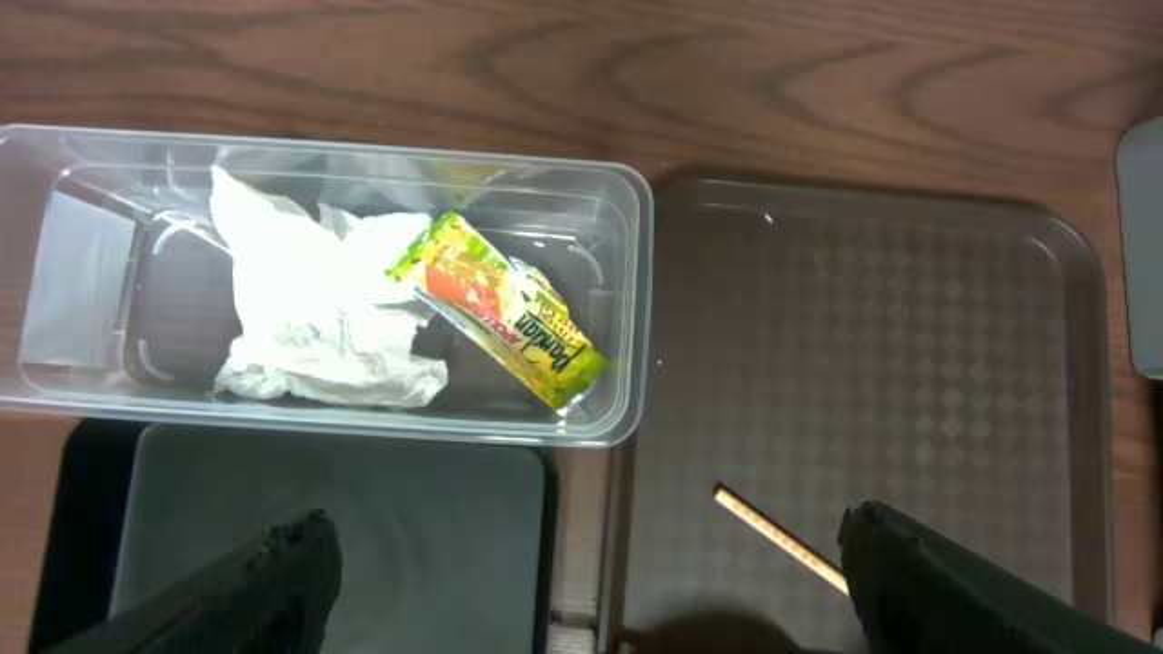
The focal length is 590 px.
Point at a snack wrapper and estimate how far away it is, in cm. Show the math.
Pixel: (486, 289)
Opposite edges: (419, 238), (595, 379)
Apparent span = √((595 - 419)² + (379 - 238)²) = 226 px
Real span ≈ 13.2 cm
Distance from the camera = focal length · real span / apparent span = 590 · 13.2 / 226 = 34.5 cm
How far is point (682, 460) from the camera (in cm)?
36.1
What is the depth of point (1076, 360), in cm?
37.3
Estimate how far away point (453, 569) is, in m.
0.350
